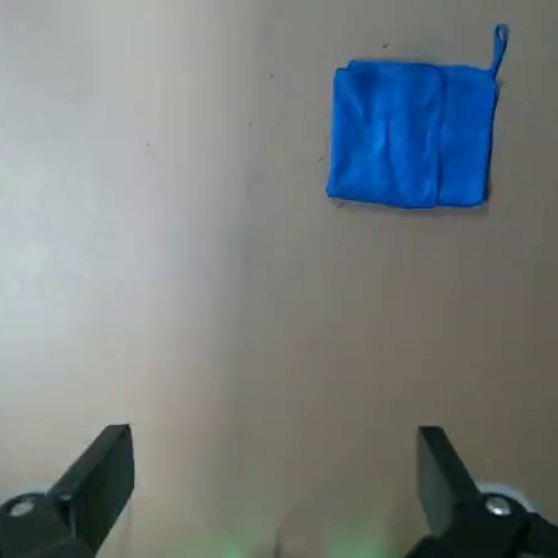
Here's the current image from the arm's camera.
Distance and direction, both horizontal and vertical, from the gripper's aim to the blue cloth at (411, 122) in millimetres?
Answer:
I'd say 119 mm right and 159 mm up.
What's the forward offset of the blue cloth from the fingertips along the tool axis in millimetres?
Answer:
Around 370 mm to go.
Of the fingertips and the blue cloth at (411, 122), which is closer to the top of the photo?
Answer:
The blue cloth at (411, 122) is nearer the top of the photo than the fingertips.
